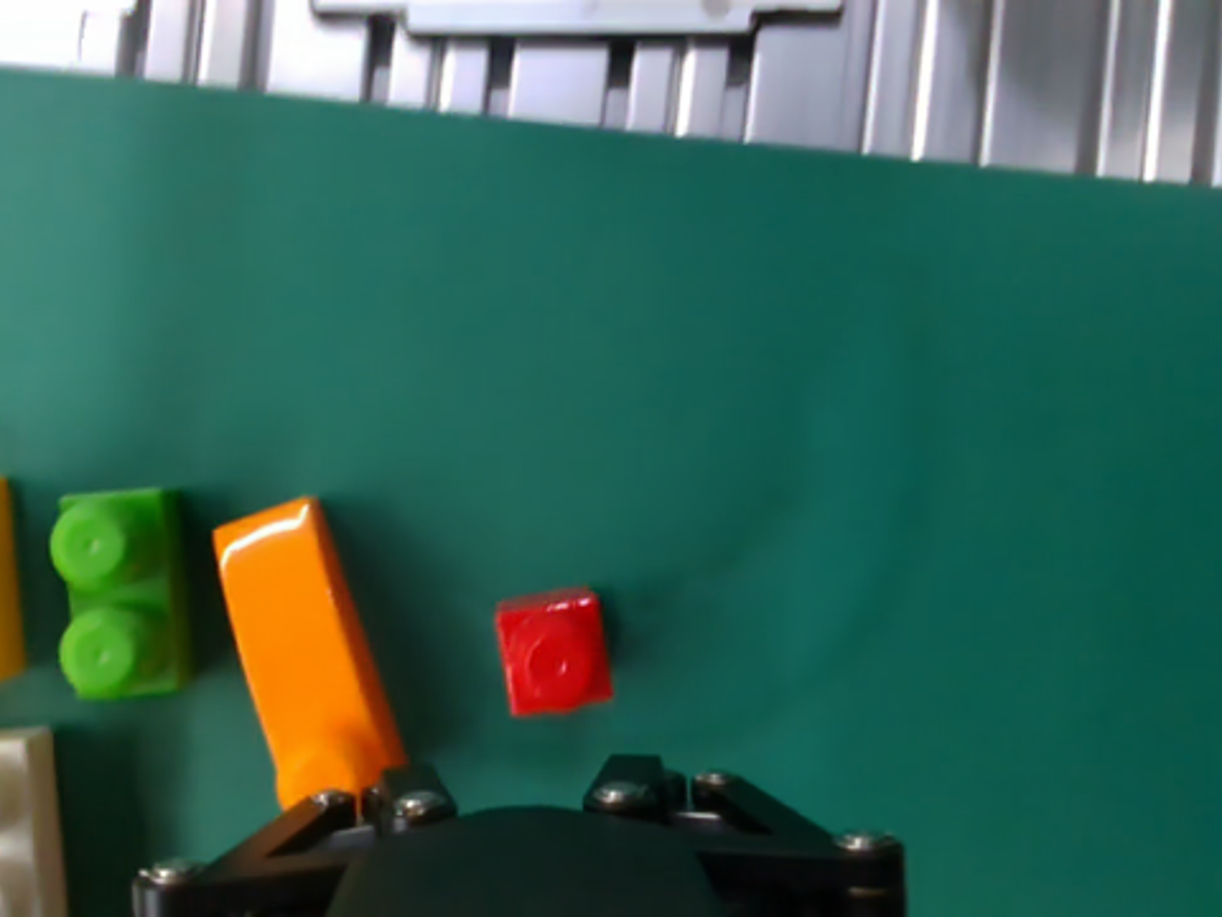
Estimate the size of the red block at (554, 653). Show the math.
Actual size ≈ 3.5 cm
Edge pixels: (545, 595), (563, 710)
Size in pixels = √((563 − 545)² + (710 − 595)²) = 116 px
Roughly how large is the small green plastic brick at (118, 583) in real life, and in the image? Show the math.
Actual size ≈ 6.2 cm
Edge pixels: (112, 492), (127, 697)
Size in pixels = √((127 − 112)² + (697 − 492)²) = 206 px
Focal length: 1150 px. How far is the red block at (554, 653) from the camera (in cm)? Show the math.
Distance = focal length × actual size / size in pixels = 1150 × 3.5 / 116 = 34.7 cm
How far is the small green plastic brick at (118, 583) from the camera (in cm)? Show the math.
Distance = focal length × actual size / size in pixels = 1150 × 6.2 / 206 = 34.6 cm
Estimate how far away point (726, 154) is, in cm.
37.9
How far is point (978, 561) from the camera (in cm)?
38.3
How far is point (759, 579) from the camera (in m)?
0.38
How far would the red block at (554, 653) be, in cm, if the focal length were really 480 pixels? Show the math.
Distance = focal length × actual size / size in pixels = 480 × 3.5 / 116 = 14.5 cm
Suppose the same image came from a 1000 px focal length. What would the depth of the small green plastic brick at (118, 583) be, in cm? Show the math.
Distance = focal length × actual size / size in pixels = 1000 × 6.2 / 206 = 30.1 cm
